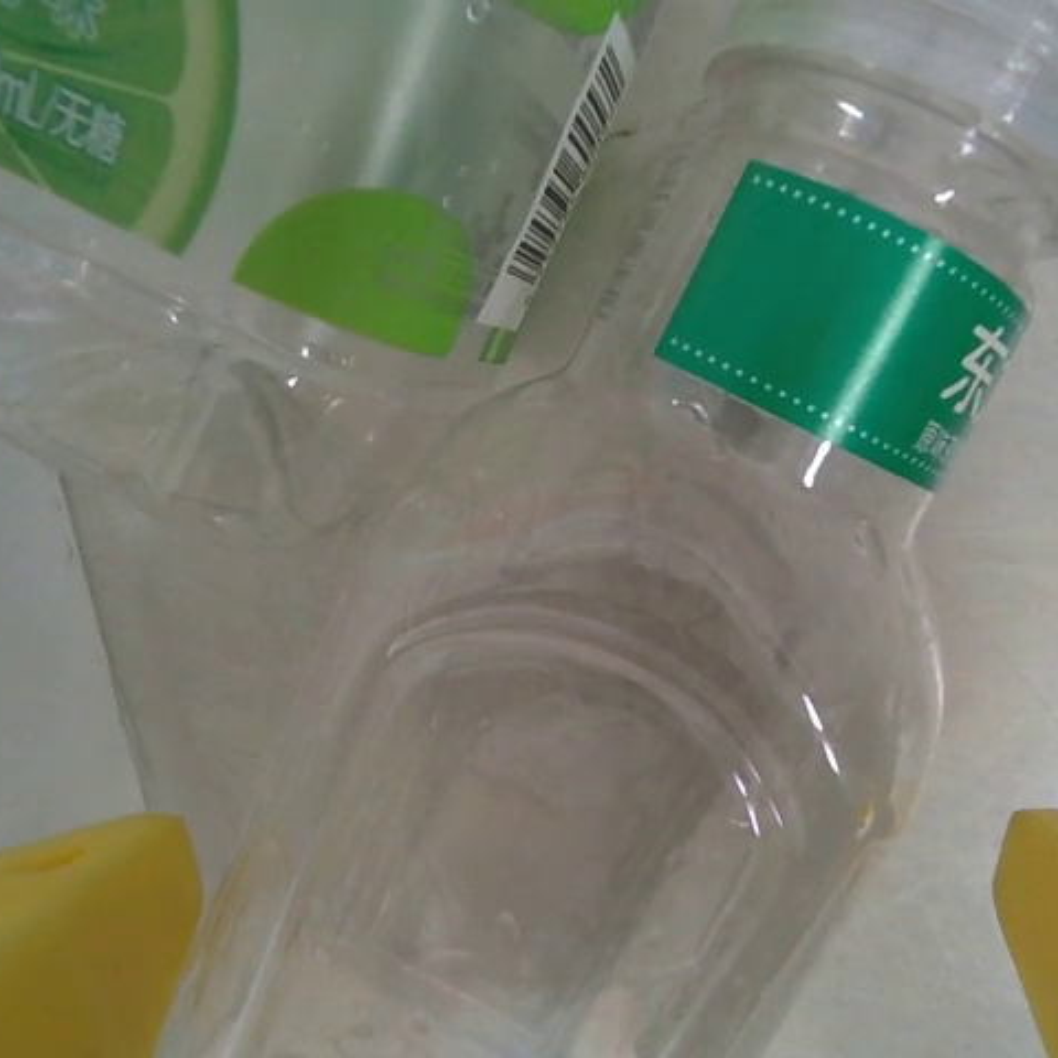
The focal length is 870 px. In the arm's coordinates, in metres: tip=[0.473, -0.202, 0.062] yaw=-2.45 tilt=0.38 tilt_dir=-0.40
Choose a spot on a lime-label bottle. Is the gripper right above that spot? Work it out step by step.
Lime-label bottle: at (340, 265)
Spot straight below the gripper: (637, 743)
Gap right in the picture ≈ -0.019 m
Gap up in the picture ≈ 0.060 m
Picture right, in the arm's axes = (cos(yaw), sin(yaw)) = (cos(-2.45), sin(-2.45)) = (-0.770, -0.638)
Picture up, in the arm's axes = (-sin(yaw), cos(yaw)) = (0.638, -0.770)
Move = gap right × picture right + gap up × picture up = -0.019 × (-0.770, -0.638) + 0.060 × (0.638, -0.770) = (0.053, -0.034) m
Goal = tip + move = (0.473, -0.202) + (0.053, -0.034) = (0.526, -0.236) m
Length of the move = √(0.053² + (-0.034)²) = 0.063 m
Lined up (within 0.02 m)? 0.063 ≥ 0.02, so no
